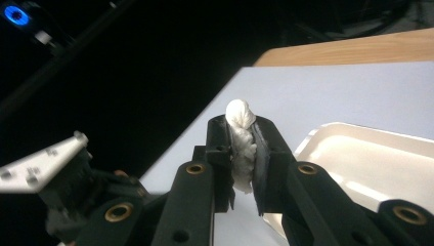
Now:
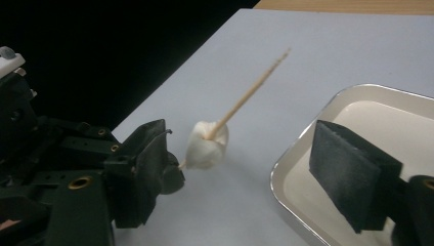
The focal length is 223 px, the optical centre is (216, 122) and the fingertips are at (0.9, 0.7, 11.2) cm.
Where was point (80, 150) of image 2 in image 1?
[118, 194]
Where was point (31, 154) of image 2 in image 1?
[89, 198]
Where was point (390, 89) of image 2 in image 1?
[350, 125]
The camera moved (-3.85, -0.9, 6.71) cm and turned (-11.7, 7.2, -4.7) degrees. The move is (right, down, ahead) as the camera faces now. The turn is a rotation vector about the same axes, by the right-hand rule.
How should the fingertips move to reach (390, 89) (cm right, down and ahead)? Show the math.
In image 1: (350, 125)
Lens distortion: small
Corrected for the turn = (350, 125) rotated by (11.7, -7.2, 4.7) degrees = (317, 90)
Disparity in x = 317 − 390 = -73 px
Pixels from centre = 317 − 216 = 101 px
Depth = (focal length × move right − pixels from centre × move ahead) / disparity = (223 × (-3.85) − 101 × 6.71) / (-73) = (-858.55 − 677.71) / (-73) = -1536.26 / (-73) = 21.0 cm
Right of the camera ≈ 16.5 cm
Down from the camera ≈ -3.2 cm
From the fingertips = (right, down, depth) − fingertips = (16.5, -3.2, 21.0) − (0.9, 0.7, 11.2) = (15.6, -3.9, 9.8) cm
If I closed now, would that point be between the fingertips? no
